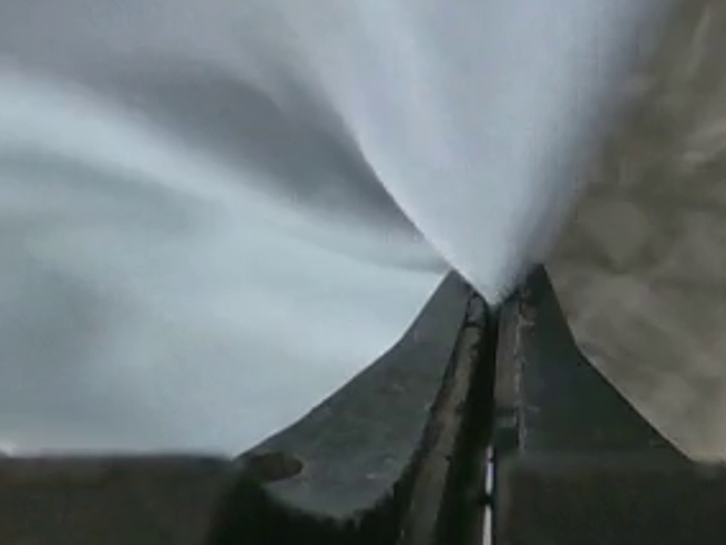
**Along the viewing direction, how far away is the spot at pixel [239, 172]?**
Approximately 0.286 metres.

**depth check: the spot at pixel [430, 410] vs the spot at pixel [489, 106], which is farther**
The spot at pixel [489, 106].

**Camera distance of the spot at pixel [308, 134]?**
Approximately 0.277 metres.

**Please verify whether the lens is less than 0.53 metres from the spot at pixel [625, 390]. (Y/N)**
Y.

